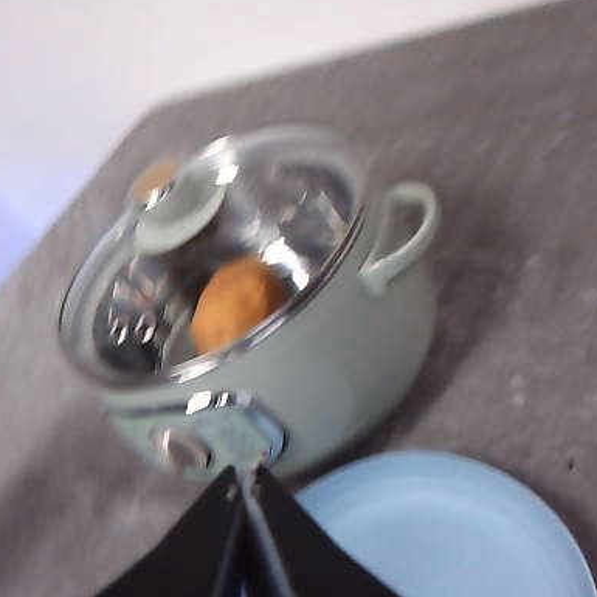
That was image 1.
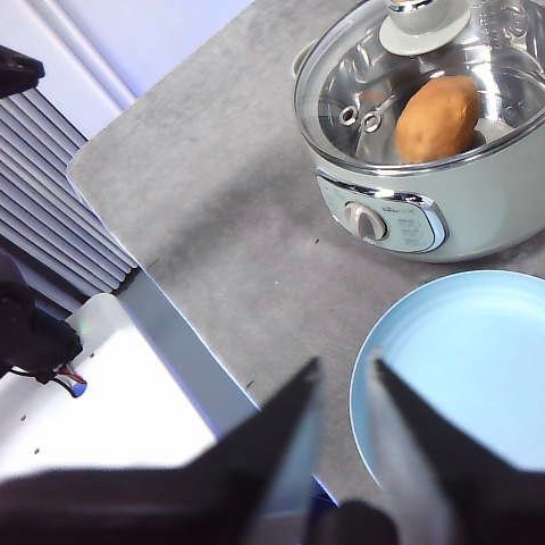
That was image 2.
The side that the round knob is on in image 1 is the left.
